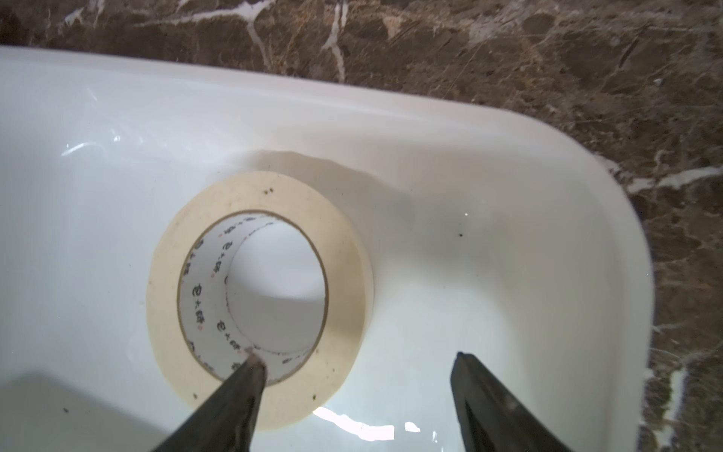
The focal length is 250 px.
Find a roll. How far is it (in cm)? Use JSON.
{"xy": [199, 344], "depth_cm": 13.1}
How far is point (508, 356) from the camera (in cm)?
13.6
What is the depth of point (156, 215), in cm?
18.0
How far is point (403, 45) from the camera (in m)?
0.161
